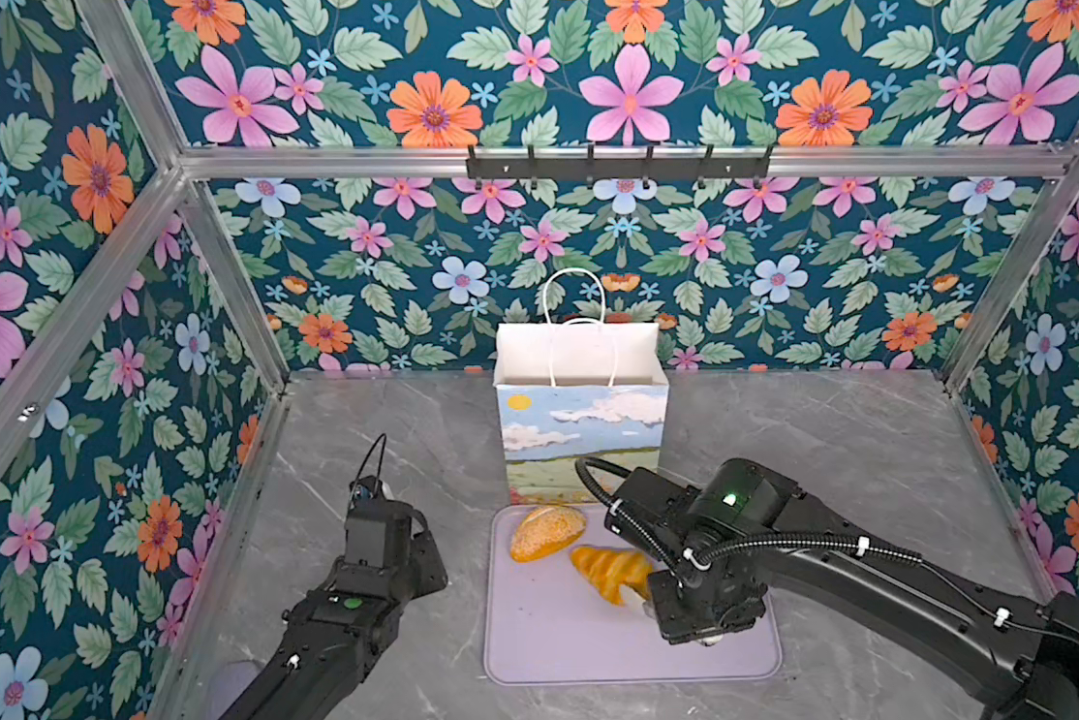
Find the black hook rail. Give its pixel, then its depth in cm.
(533, 169), 93.9 cm
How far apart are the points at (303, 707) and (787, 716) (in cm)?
59.0
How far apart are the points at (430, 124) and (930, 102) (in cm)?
64.1
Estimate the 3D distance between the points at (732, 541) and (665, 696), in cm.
44.2
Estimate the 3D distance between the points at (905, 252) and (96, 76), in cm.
109.7
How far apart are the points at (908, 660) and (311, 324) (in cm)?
103.8
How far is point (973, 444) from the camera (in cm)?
119.5
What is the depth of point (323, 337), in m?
1.22
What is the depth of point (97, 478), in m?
0.84
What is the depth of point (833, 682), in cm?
89.8
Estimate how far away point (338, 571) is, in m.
0.68
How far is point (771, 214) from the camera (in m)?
1.04
